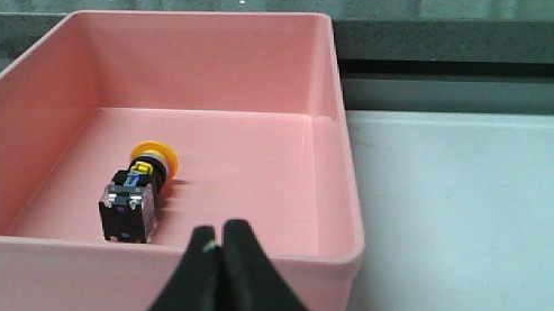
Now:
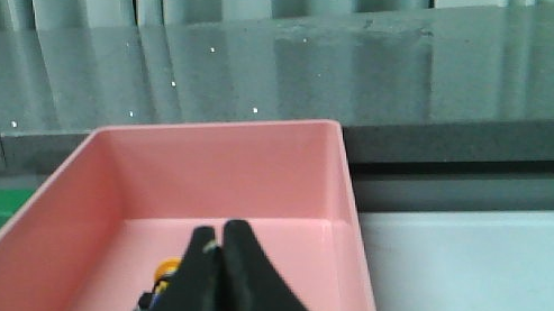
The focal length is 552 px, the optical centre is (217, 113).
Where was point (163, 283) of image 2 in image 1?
[139, 163]
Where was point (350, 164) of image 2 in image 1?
[338, 60]
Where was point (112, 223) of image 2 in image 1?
[89, 111]
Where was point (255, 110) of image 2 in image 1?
[242, 1]
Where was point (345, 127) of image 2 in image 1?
[335, 21]
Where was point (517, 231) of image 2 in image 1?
[498, 133]
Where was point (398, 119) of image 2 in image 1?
[390, 14]
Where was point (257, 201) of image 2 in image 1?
[239, 94]
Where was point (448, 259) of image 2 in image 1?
[427, 156]
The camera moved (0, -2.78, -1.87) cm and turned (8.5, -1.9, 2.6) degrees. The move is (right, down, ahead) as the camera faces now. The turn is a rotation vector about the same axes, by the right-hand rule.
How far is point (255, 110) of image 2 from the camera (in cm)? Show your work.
Match in image 1: (242, 1)
Lens distortion: small
Corrected for the turn = (242, 1) rotated by (-8.5, 1.9, -2.6) degrees = (257, 83)
Shift in y = 83 - 110 = -27 px
Pixels from centre = 83 - 113 = -30 px
Depth = (focal length * move down - pixels from centre * move ahead) / shift = (552 * (-2.78) - (-30) * (-1.87)) / (-27) = (-1534.56 - 56.1) / (-27) = -1590.66 / (-27) = 58.9 cm
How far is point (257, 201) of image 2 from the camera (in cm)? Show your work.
Match in image 1: (239, 94)
Lens distortion: small
Corrected for the turn = (239, 94) rotated by (-8.5, 1.9, -2.6) degrees = (259, 175)
Shift in y = 175 - 201 = -26 px
Pixels from centre = 175 - 113 = 62 px
Depth = (focal length * move down - pixels from centre * move ahead) / shift = (552 * (-2.78) - 62 * (-1.87)) / (-26) = (-1534.56 - (-115.94)) / (-26) = -1418.62 / (-26) = 54.6 cm
